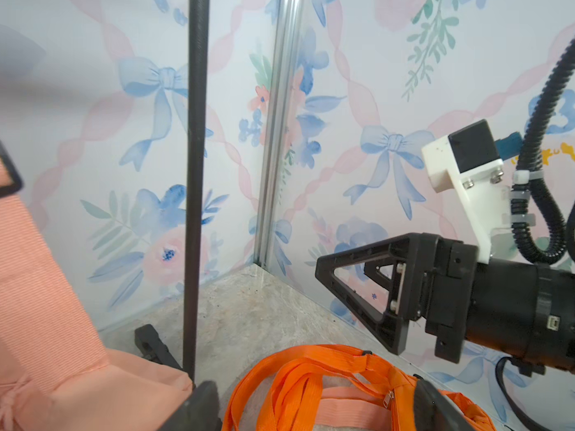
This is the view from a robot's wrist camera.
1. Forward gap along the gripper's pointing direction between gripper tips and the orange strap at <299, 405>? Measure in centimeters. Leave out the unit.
18.6
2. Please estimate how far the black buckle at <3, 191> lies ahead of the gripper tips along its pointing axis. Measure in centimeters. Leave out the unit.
7.2
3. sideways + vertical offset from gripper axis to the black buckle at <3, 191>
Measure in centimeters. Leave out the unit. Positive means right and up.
-15.9, 4.3
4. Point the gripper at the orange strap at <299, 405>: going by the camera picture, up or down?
down
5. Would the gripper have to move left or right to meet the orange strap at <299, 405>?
left
